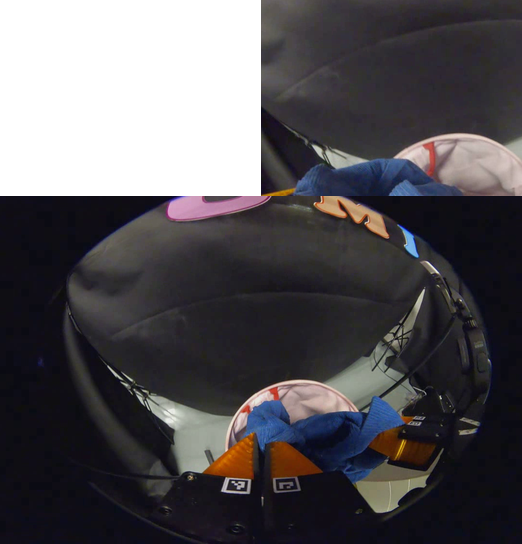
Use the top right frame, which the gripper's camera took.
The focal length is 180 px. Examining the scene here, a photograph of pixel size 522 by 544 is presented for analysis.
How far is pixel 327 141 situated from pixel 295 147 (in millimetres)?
158

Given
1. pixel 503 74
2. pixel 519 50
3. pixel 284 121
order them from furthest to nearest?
pixel 284 121, pixel 503 74, pixel 519 50

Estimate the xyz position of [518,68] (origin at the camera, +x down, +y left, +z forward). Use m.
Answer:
(-0.111, -0.328, 0.383)

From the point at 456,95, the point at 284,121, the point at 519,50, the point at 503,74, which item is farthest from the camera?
the point at 284,121

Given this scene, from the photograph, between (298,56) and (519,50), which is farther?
(298,56)

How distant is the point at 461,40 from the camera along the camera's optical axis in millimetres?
364

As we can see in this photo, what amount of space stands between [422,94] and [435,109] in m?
0.08

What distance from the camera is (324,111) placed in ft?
1.77

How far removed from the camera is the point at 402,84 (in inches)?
18.35

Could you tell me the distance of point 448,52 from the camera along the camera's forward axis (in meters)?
0.39

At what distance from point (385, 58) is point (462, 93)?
9.50 inches

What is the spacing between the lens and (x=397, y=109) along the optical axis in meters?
0.53

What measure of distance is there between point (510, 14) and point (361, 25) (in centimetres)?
32.6

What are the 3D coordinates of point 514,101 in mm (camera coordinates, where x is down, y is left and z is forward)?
(-8, -389, 466)

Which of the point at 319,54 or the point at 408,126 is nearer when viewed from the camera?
the point at 319,54

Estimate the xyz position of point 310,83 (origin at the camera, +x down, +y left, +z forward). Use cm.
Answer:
(-5.9, 23.2, 46.6)

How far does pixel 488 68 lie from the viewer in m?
0.40

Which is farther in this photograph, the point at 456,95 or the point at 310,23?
the point at 456,95

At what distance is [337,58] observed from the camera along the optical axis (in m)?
0.42

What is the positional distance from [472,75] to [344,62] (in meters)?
0.33

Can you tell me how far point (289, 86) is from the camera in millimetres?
463

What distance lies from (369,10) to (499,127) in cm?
61.2

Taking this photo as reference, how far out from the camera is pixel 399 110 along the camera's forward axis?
1.744 ft
